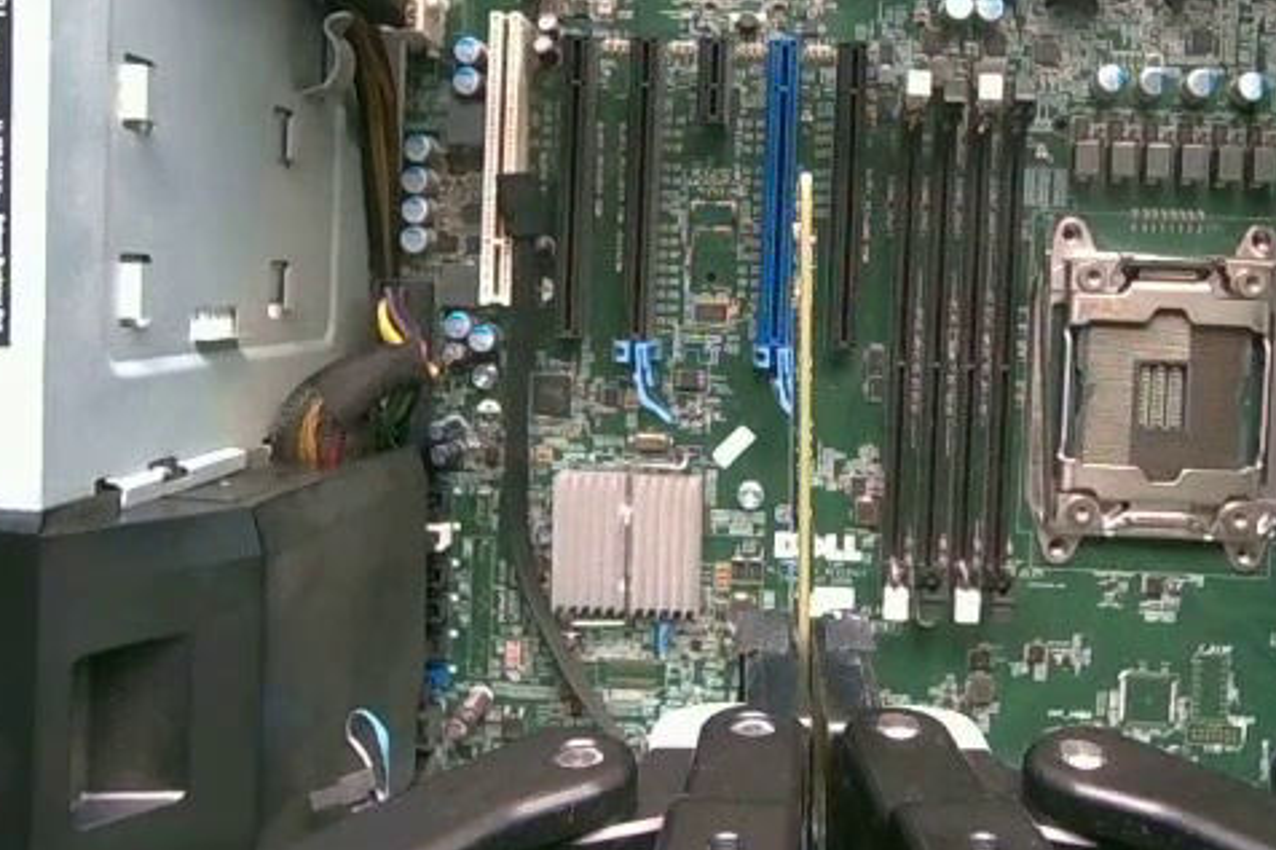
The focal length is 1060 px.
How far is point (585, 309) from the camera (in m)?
0.321
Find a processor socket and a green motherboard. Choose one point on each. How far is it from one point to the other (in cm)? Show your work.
Processor socket: at (1162, 352), depth ≈ 31.5 cm
Green motherboard: at (1137, 84), depth ≈ 31.2 cm
Gap across the image ≈ 8.0 cm
Depth gap = 31.5 - 31.2 = 0.3 cm
Total distance = sqrt(gap across the image^2 + depth gap^2) = sqrt(8.0^2 + 0.3^2) = 8.0 cm
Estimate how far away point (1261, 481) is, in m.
0.314
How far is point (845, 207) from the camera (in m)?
0.318
